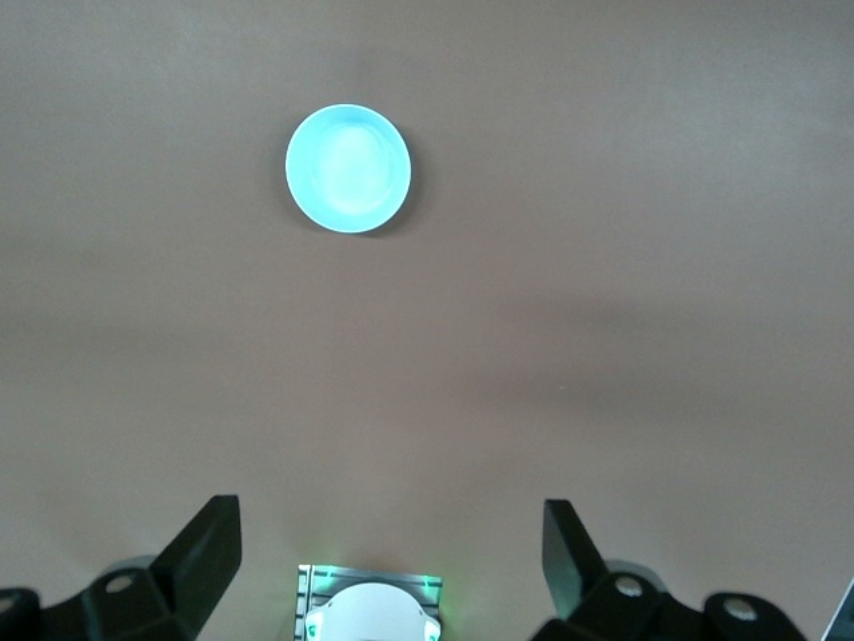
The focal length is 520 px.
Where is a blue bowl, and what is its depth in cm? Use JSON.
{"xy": [348, 167], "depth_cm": 53.1}
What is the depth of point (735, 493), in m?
0.64
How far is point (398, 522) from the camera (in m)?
0.65
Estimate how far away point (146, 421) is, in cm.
60.8
